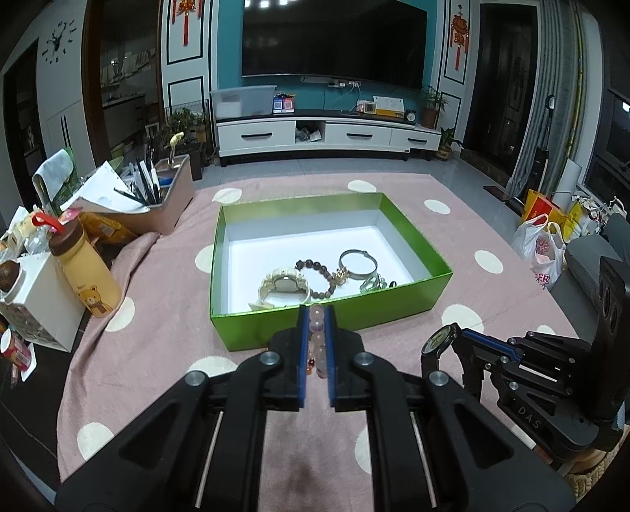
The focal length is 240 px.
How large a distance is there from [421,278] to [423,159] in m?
2.350

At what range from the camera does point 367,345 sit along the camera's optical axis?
0.266 metres

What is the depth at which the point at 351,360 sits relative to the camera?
0.073 metres

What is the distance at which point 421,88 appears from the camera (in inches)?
72.45

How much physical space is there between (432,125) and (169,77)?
2525 millimetres

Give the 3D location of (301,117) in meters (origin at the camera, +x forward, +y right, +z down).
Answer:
(1.645, -0.100, -1.003)

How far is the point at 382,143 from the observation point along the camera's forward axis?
6.299 ft

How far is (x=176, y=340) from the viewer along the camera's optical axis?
0.248m

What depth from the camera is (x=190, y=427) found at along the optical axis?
0.041m

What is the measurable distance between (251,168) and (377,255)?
161.2 cm

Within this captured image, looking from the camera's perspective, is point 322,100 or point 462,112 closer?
point 322,100

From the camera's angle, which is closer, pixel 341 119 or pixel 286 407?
pixel 286 407

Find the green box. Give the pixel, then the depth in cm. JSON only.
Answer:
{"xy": [398, 303], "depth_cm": 26.2}

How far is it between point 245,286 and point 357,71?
2.152m

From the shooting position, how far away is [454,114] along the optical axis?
6.914ft

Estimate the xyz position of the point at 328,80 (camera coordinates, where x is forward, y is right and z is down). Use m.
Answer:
(1.737, 0.122, -1.470)

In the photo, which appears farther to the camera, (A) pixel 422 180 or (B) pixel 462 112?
(B) pixel 462 112

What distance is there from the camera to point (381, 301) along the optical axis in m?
0.248
